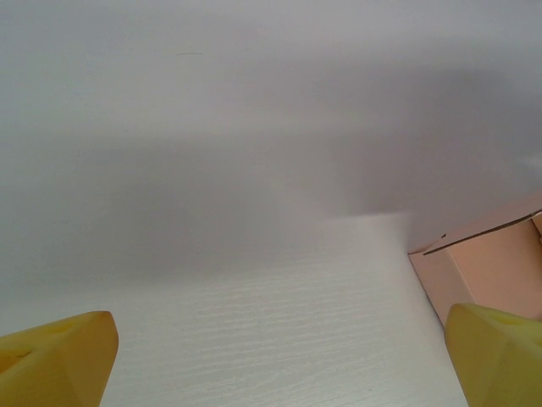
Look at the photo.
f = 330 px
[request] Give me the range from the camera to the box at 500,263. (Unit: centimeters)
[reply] It's about 26.3cm away.
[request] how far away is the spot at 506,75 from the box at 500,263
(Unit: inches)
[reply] I'd say 7.6in.
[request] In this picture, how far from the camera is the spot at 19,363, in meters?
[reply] Roughly 0.066m.
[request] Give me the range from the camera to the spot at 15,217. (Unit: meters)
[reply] It's about 0.186m away.
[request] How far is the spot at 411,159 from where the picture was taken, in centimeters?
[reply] I'd say 26.8cm.
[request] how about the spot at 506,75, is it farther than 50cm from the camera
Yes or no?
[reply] no
